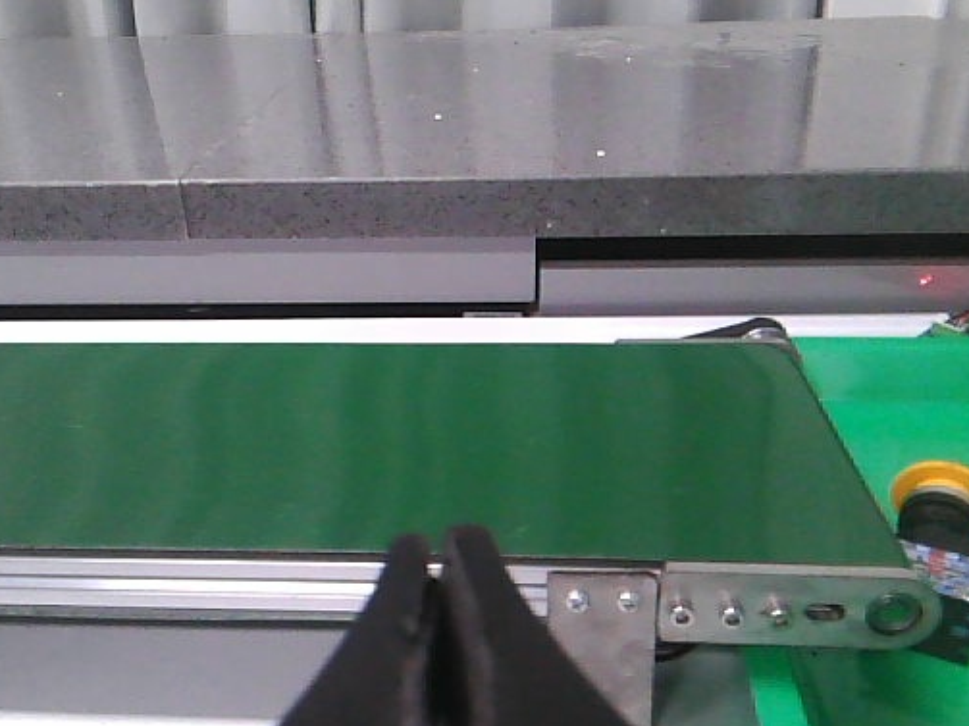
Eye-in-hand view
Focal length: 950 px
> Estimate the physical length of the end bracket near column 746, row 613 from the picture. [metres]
0.083 m
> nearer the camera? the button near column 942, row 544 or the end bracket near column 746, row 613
the end bracket
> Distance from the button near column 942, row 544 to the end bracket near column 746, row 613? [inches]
4.5 in
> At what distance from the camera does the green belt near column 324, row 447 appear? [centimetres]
35.8 cm
